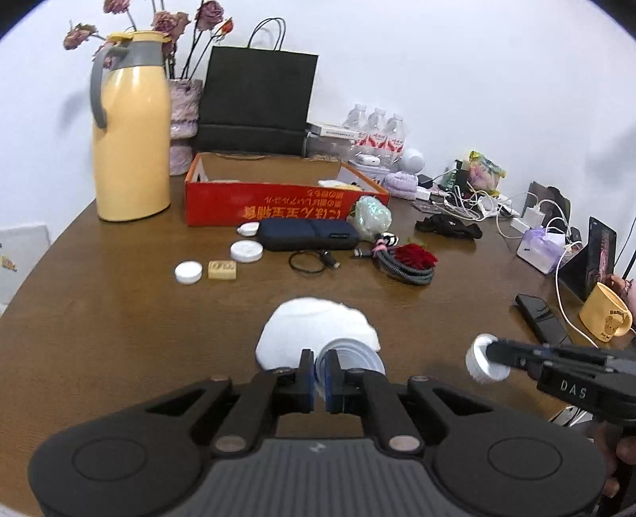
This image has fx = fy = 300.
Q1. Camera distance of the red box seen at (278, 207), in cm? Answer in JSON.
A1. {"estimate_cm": 43.2}

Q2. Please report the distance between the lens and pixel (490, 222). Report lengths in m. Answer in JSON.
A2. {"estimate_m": 0.764}

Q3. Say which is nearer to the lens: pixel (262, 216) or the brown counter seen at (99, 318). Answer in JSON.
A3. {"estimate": "brown counter seen at (99, 318)"}

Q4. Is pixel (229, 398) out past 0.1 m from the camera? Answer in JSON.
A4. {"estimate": false}

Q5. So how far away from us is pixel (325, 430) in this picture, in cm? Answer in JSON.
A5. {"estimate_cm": 19.4}

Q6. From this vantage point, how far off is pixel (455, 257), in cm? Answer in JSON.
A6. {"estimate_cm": 48.7}

